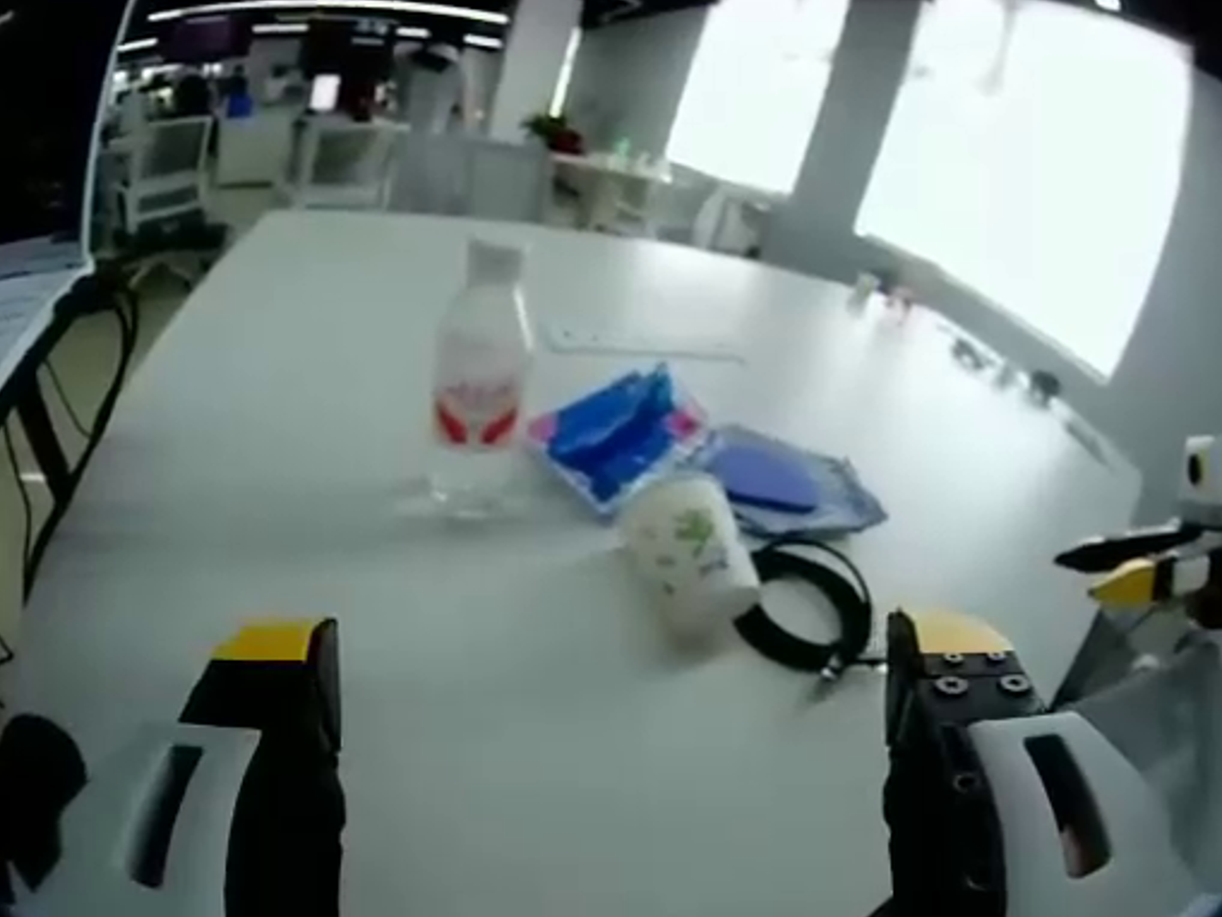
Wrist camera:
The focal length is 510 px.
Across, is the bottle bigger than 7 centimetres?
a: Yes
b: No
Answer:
b
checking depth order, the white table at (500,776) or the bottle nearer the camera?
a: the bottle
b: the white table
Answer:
b
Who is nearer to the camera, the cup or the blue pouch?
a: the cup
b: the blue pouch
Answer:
a
